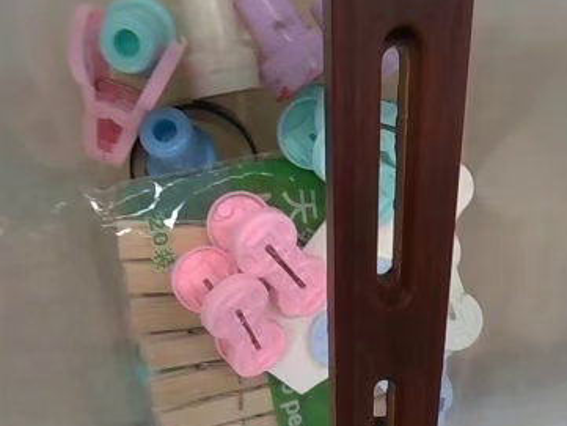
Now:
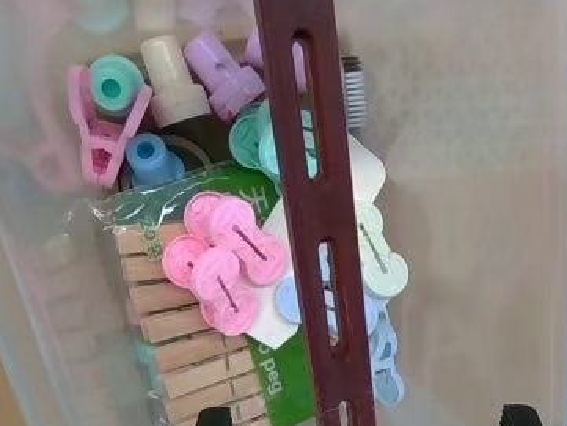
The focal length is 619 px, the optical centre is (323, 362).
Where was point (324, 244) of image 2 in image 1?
moved
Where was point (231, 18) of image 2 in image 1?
out of view
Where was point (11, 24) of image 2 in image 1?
out of view
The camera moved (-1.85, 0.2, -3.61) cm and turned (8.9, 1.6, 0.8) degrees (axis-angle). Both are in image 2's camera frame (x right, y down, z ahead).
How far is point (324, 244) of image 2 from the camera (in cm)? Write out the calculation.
Same point in image 1: it moved, so can't triangulate
Depth by eye ≈ 17.8 cm
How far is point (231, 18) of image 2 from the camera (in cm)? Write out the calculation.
Same point in image 1: out of view, so can't triangulate
Depth by eye ≈ 29.2 cm
